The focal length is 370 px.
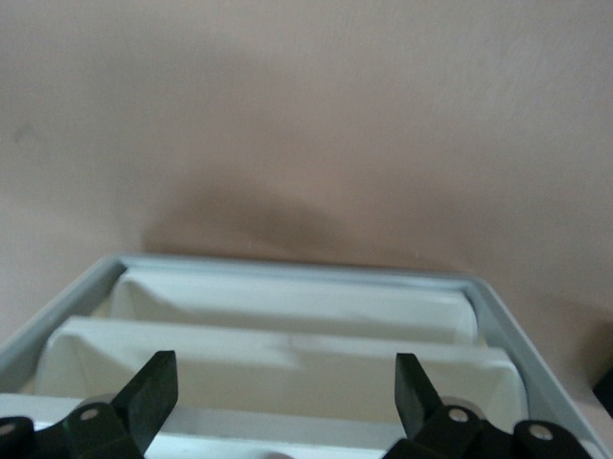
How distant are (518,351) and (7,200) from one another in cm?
37.0

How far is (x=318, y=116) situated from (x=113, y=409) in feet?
0.63

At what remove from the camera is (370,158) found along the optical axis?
0.806 feet

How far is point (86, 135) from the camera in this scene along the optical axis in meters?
0.26

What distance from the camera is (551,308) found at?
0.919 feet

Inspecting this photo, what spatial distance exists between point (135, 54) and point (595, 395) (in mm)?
436

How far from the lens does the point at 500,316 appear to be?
0.764 ft

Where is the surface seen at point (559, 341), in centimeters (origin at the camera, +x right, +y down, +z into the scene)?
(19.9, 8.6, 29.2)

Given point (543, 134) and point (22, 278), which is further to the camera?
point (22, 278)

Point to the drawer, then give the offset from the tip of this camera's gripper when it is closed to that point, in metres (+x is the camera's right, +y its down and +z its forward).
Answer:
(287, 356), offset (-0.001, 0.004, 0.037)

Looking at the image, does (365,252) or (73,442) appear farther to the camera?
(365,252)

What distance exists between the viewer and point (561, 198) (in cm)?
24.5

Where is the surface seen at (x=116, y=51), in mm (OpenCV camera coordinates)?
(-122, -115, 232)

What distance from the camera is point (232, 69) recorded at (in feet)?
0.76

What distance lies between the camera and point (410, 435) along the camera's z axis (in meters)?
0.13

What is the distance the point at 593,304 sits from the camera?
10.86 inches

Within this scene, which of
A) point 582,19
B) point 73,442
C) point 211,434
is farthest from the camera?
point 582,19

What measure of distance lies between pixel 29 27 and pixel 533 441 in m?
0.33
